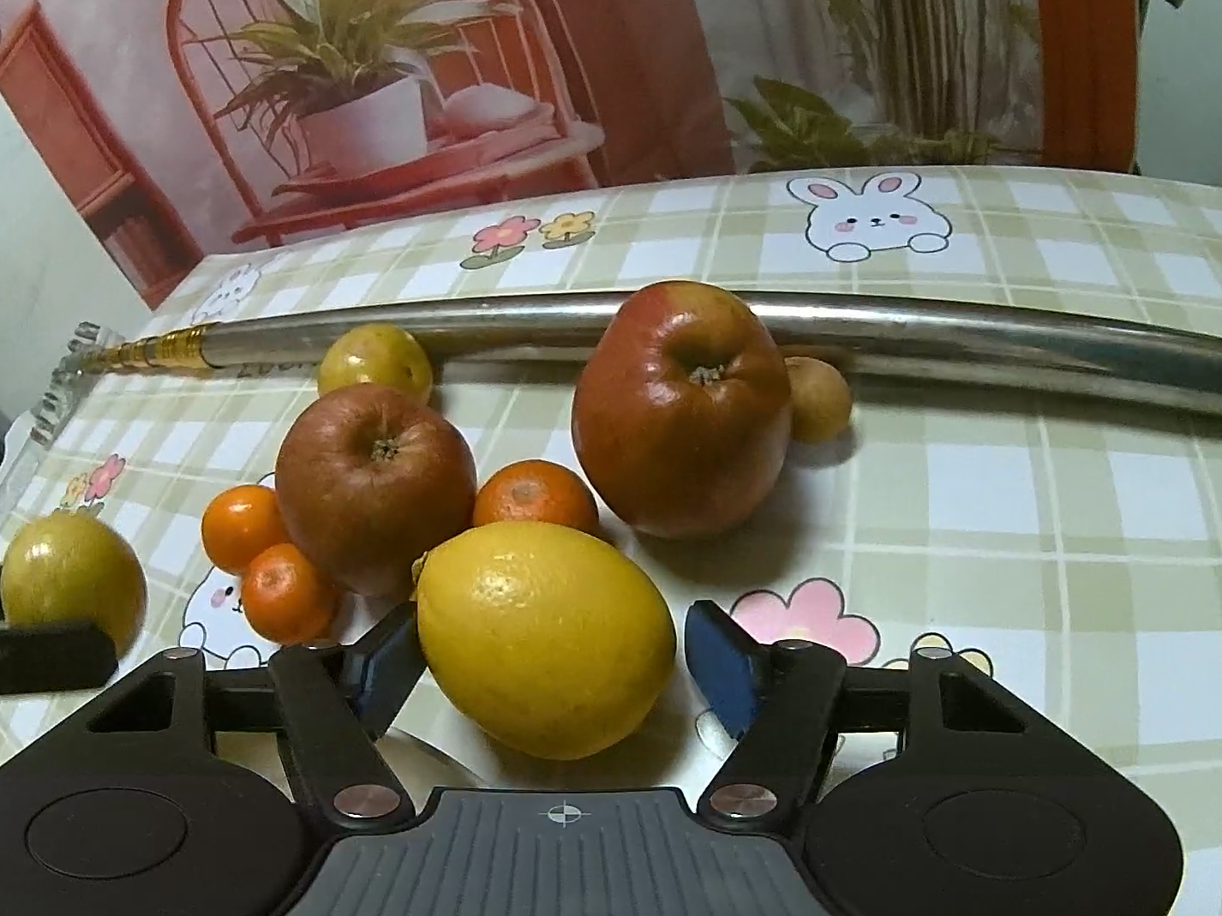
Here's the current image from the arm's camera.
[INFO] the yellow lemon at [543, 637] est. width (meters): 0.049
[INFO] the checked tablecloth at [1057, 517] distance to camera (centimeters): 15.5
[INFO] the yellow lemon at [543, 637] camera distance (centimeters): 12.1
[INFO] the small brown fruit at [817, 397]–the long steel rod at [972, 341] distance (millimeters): 60
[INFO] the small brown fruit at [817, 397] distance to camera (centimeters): 18.9
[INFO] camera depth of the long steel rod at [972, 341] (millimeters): 178
